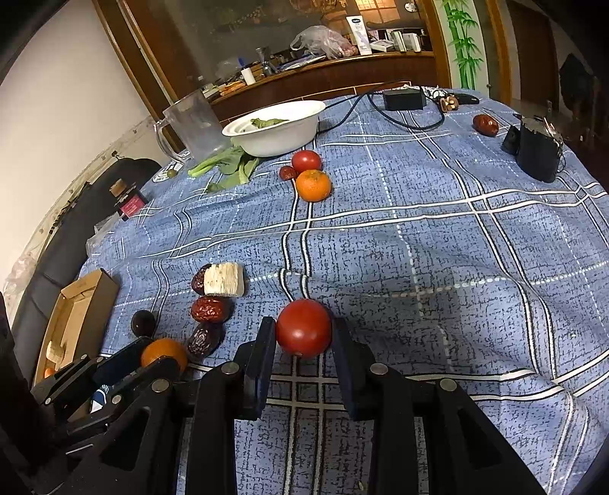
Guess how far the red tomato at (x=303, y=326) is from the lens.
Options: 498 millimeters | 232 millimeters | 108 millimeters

108 millimeters

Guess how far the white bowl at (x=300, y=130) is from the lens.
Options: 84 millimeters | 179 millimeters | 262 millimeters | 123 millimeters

262 millimeters

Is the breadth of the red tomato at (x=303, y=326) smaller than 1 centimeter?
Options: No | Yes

No

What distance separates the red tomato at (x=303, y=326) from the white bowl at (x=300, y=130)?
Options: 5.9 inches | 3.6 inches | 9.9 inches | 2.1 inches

9.9 inches

